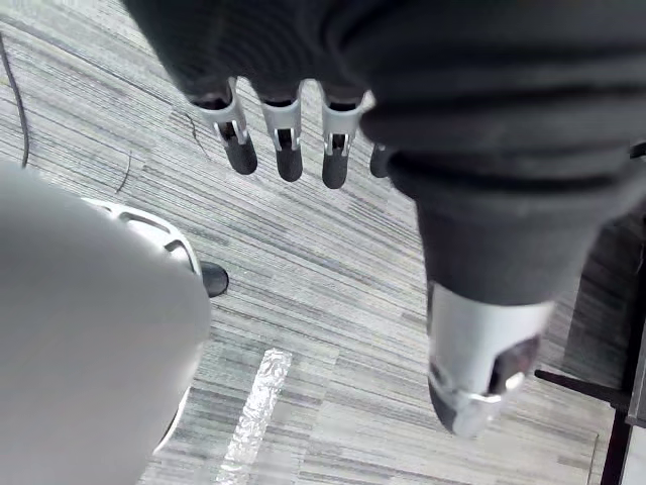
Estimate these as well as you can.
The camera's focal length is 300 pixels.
the point at [203, 211] vs the point at [392, 297] nearer ... The point at [203, 211]
the point at [521, 348] vs the point at [623, 123] nearer ... The point at [623, 123]
the point at [386, 347] depth value ... 68.5 cm
Euclidean the point at [344, 365]–the point at [623, 123] ... 64.8 cm
camera range to the point at [274, 356] ... 59.6 cm
3D dist the point at [203, 211] to the point at [521, 348] ... 57.1 cm
line length the point at [274, 356] to the point at [386, 347] ... 25.1 cm
